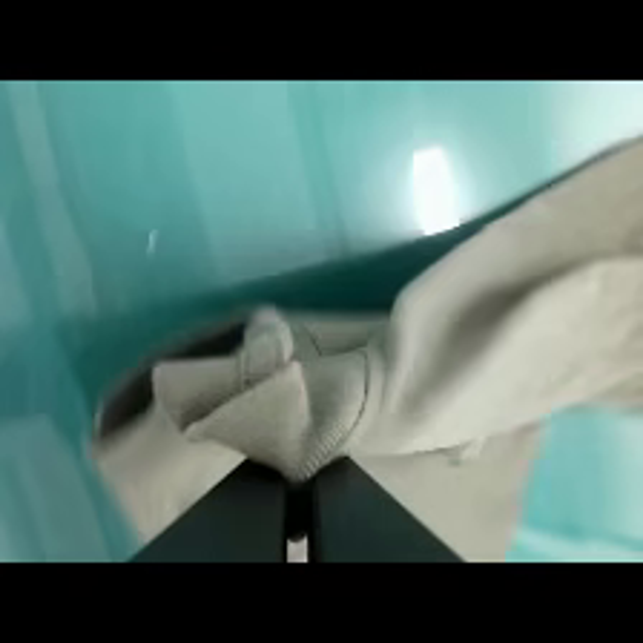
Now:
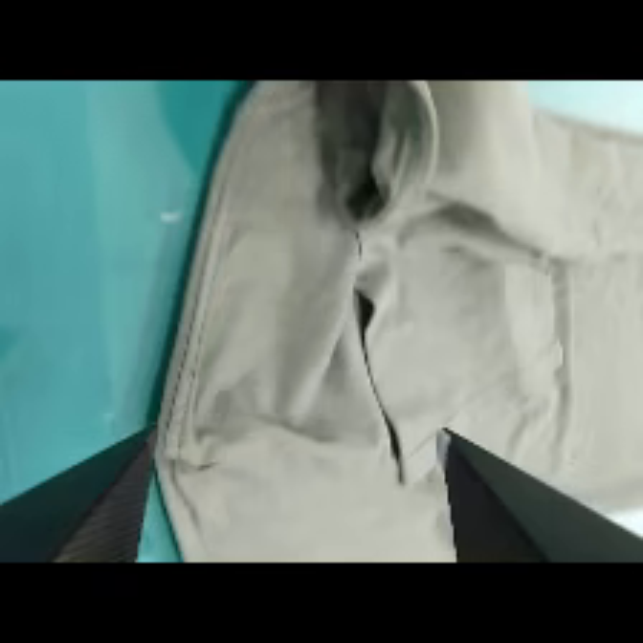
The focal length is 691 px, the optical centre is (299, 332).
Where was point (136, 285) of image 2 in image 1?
out of view
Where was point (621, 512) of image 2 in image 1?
[607, 432]
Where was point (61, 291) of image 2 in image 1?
out of view
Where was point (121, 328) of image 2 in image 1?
out of view
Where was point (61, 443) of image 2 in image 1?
out of view
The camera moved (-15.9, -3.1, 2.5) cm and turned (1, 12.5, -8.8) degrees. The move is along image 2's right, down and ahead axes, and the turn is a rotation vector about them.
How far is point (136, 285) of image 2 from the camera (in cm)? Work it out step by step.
In image 1: out of view, so can't triangulate
Estimated depth ≈ 27.5 cm
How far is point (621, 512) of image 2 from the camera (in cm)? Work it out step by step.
In image 1: (607, 432)
Lens distortion: small
Corrected for the turn = (607, 432) rotated by (-1, -12.5, 8.8) degrees = (423, 469)
Parallax in x = 423 - 621 = -198 px
Pixels from centre = 423 - 299 = 124 px
Depth = (focal length · move right - pixels from centre · move ahead) / parallax = (691 · (-15.9) - 124 · 2.5) / (-198) = (-10986.9 - 310) / (-198) = -11296.9 / (-198) = 57.1 cm
